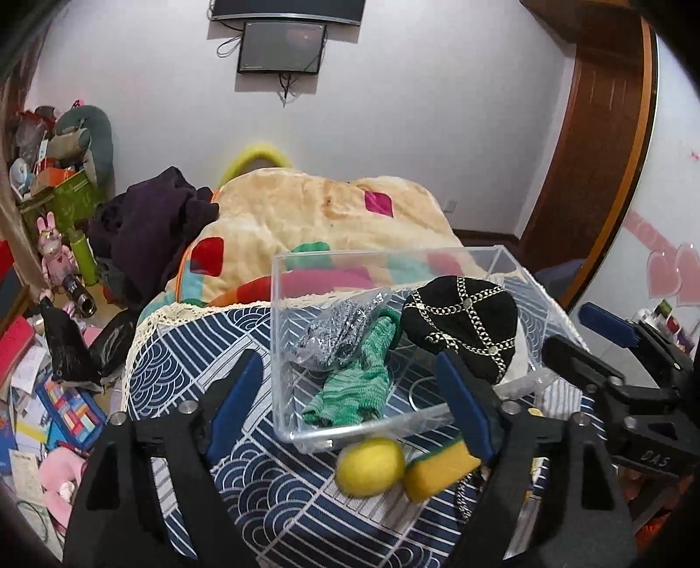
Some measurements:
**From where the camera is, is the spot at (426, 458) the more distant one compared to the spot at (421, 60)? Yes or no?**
no

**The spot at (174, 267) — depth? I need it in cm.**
roughly 49.3 centimetres

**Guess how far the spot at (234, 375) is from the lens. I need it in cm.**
roughly 9.1 centimetres

